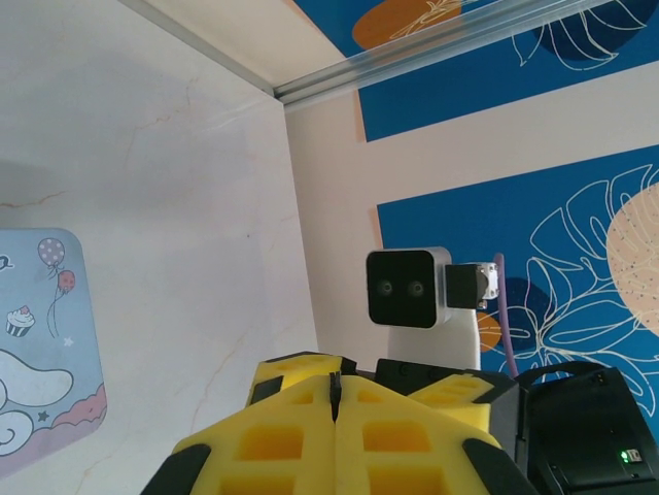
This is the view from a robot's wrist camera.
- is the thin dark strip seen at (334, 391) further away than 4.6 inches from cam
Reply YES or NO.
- NO
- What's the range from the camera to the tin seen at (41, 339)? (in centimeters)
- The depth is 23.0 centimeters.
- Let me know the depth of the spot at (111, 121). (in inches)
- The depth is 15.2 inches.
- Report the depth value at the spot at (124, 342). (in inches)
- I'd say 14.2 inches.
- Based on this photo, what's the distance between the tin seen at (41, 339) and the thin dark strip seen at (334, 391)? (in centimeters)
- 22.5 centimeters
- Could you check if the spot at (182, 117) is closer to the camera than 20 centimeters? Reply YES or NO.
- NO
